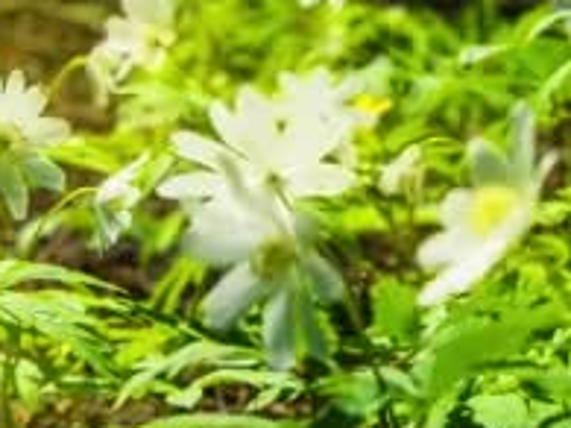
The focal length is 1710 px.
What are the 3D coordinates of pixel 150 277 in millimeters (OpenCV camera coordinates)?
(-264, 123, 3378)

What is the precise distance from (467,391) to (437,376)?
0.89 feet

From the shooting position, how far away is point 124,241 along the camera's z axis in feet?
11.4

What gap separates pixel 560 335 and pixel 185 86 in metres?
1.10

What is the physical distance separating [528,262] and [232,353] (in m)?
0.66

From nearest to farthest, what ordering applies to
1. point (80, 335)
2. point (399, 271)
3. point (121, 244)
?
point (80, 335) < point (399, 271) < point (121, 244)

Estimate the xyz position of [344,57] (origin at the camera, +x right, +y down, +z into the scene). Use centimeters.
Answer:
(10, -28, 299)

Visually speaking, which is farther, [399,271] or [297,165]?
[399,271]

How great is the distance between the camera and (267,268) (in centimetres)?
145

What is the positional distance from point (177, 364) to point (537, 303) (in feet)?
1.29

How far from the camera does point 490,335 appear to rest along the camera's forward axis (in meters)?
1.38

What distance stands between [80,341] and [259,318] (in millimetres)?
267

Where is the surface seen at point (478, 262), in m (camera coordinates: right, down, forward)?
(0.15, 0.04, 1.33)

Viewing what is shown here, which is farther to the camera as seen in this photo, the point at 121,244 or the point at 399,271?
the point at 121,244

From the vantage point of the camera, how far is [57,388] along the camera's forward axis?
2033 millimetres

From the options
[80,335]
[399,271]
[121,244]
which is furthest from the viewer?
[121,244]

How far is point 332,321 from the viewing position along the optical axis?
2.38 metres

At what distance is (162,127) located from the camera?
278cm

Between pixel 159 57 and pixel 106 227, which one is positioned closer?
pixel 106 227

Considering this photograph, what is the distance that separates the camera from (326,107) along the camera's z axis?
1.57 m

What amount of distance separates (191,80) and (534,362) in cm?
119

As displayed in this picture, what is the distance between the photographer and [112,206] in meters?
2.05

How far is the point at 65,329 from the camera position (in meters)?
1.80
